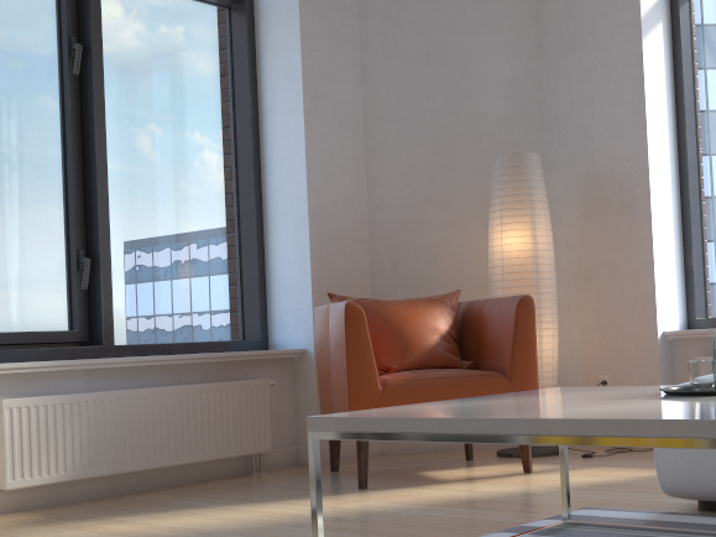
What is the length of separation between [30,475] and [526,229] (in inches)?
102

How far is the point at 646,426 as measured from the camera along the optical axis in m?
1.97

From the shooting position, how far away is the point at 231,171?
234 inches

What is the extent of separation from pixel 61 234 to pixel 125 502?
1318mm

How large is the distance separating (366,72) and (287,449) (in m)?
2.09

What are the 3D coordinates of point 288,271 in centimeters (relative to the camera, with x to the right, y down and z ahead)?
(-36, 2, 577)

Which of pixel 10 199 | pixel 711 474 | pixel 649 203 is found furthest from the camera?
pixel 649 203

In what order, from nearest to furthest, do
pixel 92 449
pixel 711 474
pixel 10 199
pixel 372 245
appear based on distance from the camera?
pixel 711 474 → pixel 92 449 → pixel 10 199 → pixel 372 245

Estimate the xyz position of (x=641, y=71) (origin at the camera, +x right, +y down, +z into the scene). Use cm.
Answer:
(148, -103, 566)

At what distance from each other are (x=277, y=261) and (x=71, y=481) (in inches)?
64.9

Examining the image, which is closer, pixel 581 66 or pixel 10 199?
pixel 10 199

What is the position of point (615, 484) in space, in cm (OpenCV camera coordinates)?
(103, 86, 428)

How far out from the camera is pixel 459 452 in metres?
5.88

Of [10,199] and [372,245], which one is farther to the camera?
[372,245]

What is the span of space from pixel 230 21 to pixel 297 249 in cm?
131

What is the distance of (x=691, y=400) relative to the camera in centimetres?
242

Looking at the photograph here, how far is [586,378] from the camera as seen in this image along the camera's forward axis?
230 inches

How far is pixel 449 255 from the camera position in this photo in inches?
237

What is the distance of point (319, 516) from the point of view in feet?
8.40

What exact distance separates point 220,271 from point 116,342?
736 millimetres

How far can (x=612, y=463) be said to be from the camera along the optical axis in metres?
4.98

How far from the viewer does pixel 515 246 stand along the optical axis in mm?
5504

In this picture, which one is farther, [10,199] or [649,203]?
[649,203]
